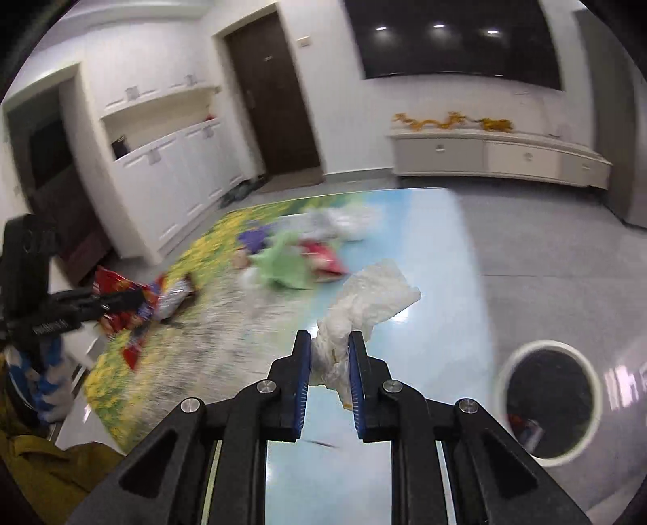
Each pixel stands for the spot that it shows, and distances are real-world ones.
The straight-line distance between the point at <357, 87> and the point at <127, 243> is 7.6 feet.
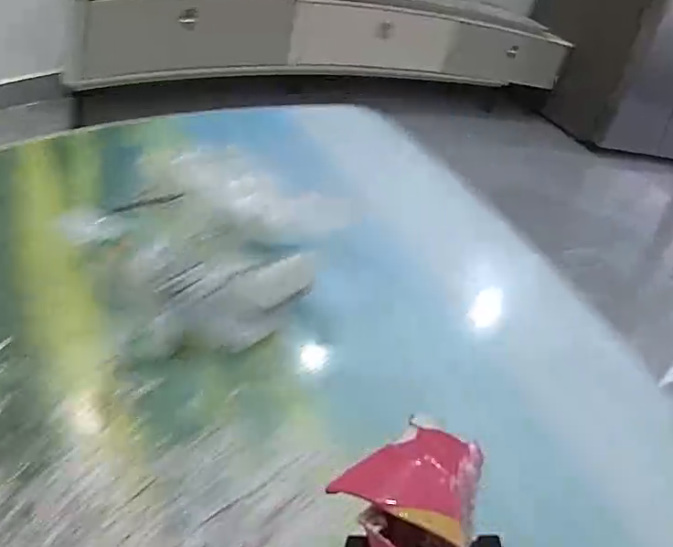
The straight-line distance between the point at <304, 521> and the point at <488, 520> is 0.2 feet.
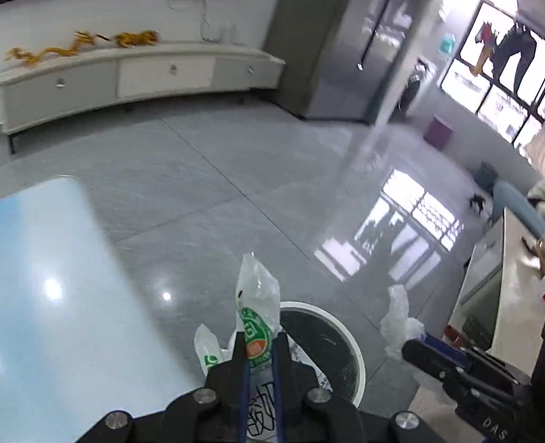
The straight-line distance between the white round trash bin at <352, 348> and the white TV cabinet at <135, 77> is 5.1 feet.
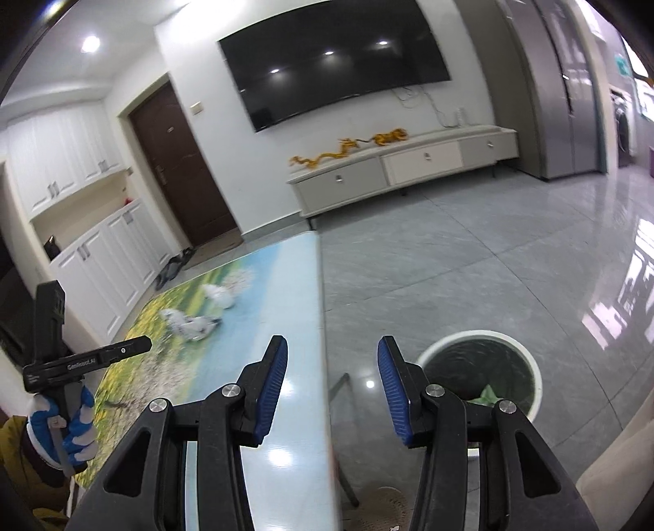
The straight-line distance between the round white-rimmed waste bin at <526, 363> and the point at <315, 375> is 1.2 feet.
